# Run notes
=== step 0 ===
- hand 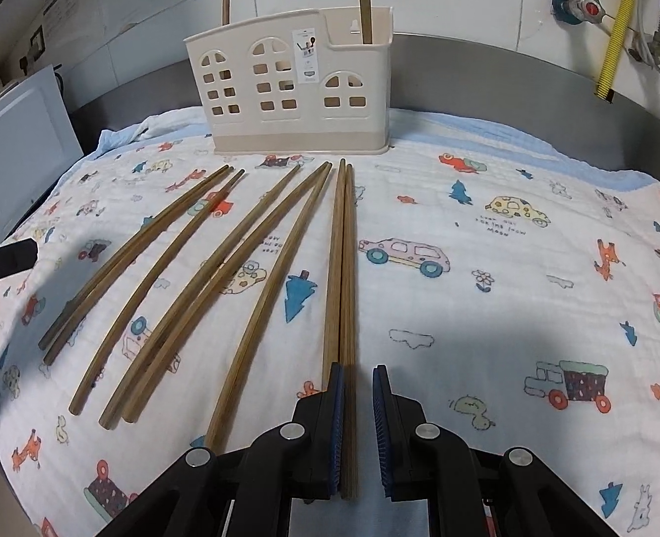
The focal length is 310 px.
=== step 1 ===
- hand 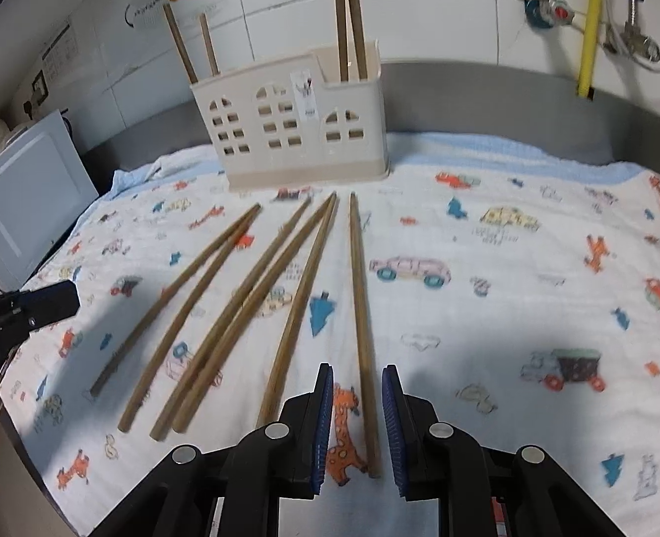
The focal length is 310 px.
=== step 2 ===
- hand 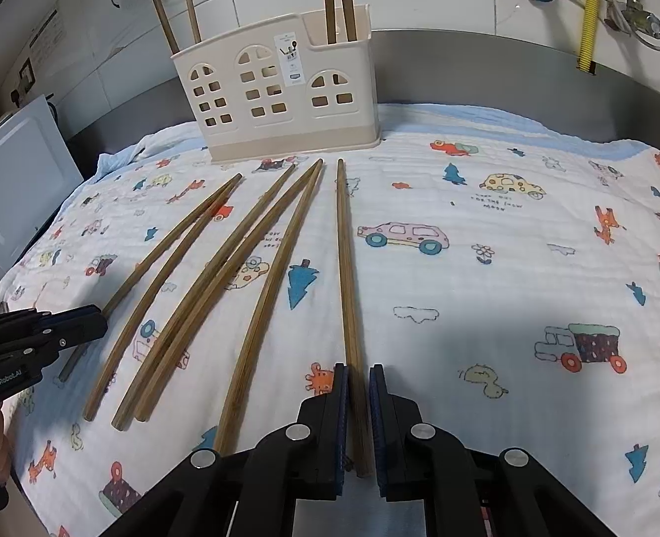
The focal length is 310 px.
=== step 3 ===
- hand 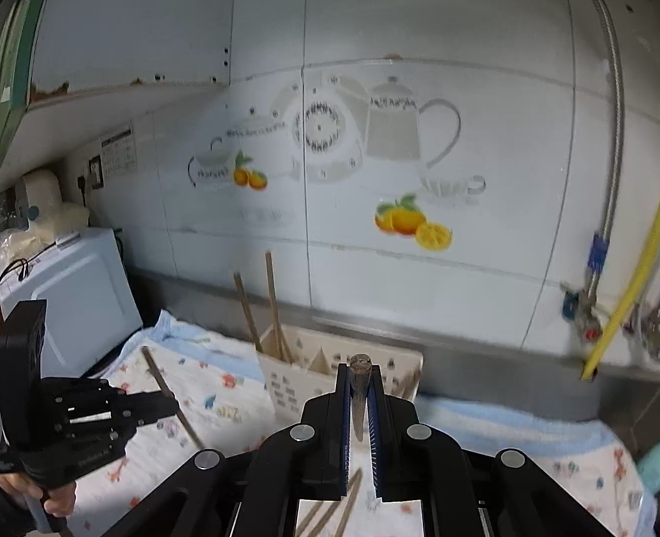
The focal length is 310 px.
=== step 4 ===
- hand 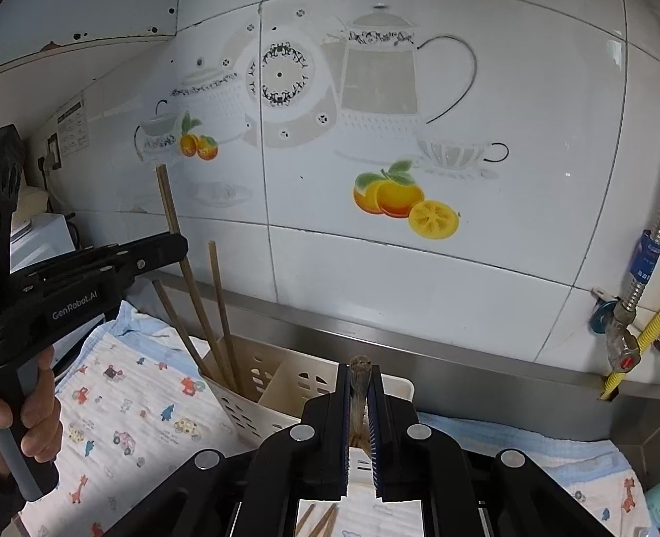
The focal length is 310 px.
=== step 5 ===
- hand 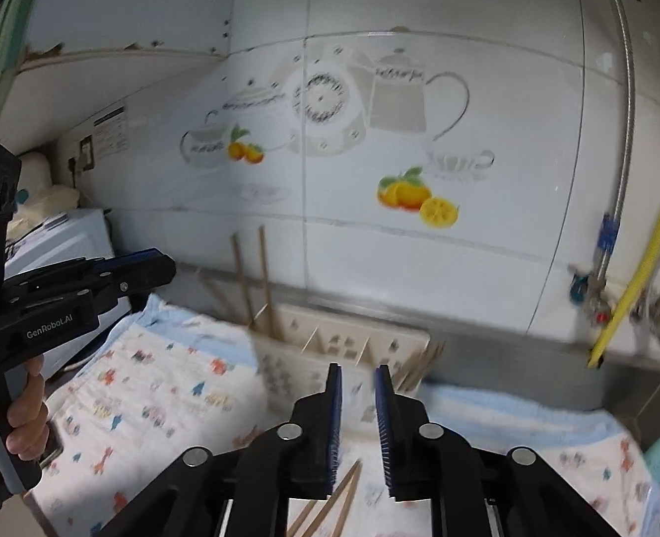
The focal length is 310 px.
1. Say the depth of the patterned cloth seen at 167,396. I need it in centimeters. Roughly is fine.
About 40cm.
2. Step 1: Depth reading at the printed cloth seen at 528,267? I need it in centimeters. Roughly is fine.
About 19cm.
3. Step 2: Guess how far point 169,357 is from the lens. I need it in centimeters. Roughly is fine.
About 15cm.
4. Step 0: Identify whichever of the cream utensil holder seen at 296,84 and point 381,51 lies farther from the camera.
The cream utensil holder seen at 296,84.
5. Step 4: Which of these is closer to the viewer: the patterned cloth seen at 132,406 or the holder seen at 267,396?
The holder.
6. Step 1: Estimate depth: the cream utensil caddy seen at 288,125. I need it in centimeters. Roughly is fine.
About 28cm.
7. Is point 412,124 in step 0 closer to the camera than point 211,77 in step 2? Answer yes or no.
No.
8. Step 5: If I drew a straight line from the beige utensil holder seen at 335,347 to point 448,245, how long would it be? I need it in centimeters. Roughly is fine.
About 19cm.
